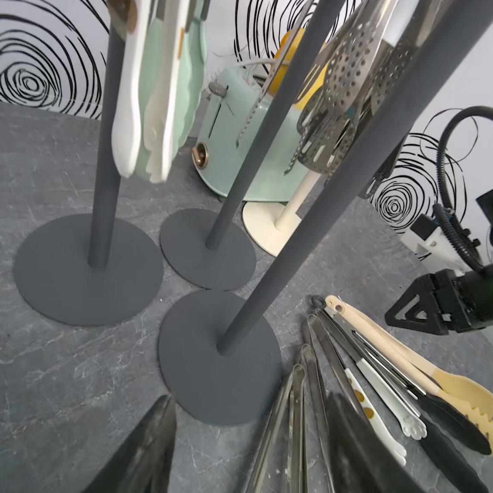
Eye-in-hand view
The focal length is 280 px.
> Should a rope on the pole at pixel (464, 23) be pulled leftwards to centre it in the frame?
Yes.
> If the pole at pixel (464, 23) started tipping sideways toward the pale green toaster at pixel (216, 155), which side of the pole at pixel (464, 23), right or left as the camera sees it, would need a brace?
Left.
